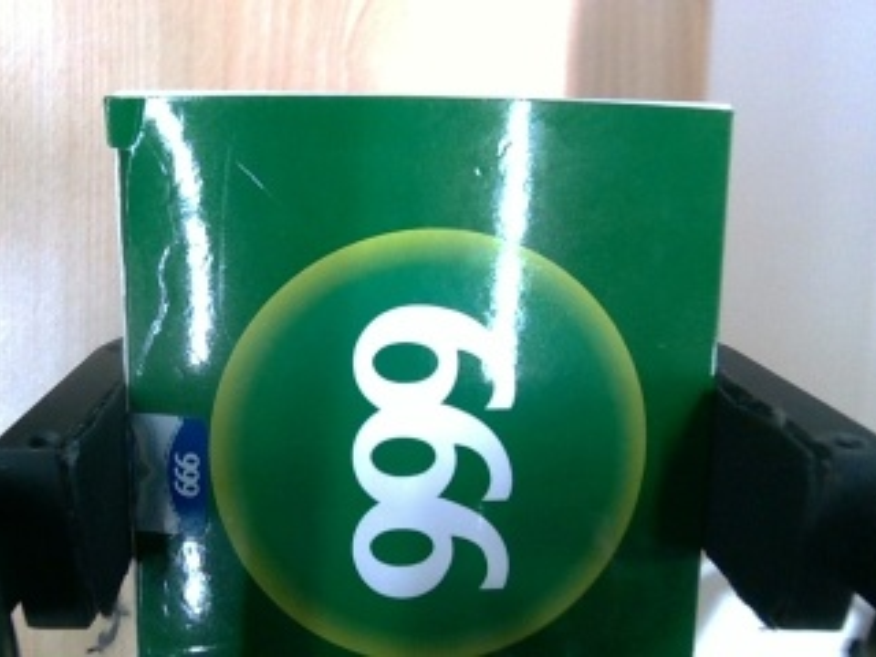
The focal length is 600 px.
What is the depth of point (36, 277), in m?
0.19
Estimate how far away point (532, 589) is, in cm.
8.1
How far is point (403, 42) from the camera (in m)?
0.20
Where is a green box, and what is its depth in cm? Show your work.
Position in the image: (425, 266)
Opposite edges: (130, 375), (710, 375)
Apparent size = 710 − 130 = 580 px
True size ≈ 7.6 cm
Depth = focal length × true size ÷ apparent size = 600 × 7.6 ÷ 580 = 7.9 cm
